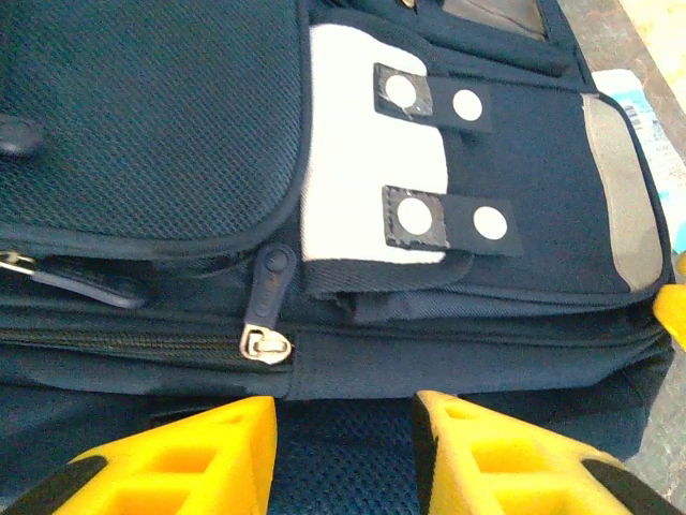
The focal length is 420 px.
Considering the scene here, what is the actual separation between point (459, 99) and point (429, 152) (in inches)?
1.45

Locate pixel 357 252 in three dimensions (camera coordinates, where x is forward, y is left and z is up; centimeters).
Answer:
(14.3, -0.7, 0.2)

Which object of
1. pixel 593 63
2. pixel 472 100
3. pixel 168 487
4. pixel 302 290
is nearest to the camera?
pixel 168 487

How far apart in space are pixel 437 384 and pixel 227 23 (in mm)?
145

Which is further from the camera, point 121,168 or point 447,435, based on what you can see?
point 121,168

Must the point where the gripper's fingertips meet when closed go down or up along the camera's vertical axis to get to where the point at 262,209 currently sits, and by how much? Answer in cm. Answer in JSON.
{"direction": "up", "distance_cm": 4.9}

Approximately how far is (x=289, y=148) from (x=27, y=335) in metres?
0.089

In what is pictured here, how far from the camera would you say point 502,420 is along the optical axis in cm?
7.5

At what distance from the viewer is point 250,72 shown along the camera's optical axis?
0.140 m

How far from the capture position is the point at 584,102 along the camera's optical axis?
0.732 feet

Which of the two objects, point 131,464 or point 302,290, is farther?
point 302,290

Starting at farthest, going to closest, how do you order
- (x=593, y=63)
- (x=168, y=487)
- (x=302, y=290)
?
(x=593, y=63), (x=302, y=290), (x=168, y=487)

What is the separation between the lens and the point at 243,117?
133 mm

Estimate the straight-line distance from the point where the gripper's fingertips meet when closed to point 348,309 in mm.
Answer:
50

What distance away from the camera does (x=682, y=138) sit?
435 millimetres

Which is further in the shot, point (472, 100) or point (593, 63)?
point (593, 63)

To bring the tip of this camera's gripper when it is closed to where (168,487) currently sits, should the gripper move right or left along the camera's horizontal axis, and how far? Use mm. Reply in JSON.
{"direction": "left", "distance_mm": 25}

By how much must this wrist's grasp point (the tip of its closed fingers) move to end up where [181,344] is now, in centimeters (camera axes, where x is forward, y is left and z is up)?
(2.4, 4.5, 1.1)

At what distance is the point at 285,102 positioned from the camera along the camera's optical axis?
0.141m

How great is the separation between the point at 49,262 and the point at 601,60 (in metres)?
0.506

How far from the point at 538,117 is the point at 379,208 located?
11.5 centimetres

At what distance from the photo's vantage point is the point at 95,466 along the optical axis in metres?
0.064

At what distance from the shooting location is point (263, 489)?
86mm

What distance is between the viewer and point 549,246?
184 mm

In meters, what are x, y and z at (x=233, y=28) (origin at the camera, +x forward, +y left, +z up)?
(0.143, 0.036, 0.079)

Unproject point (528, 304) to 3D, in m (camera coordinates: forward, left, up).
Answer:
(0.169, -0.077, -0.018)

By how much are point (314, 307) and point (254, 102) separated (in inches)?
2.73
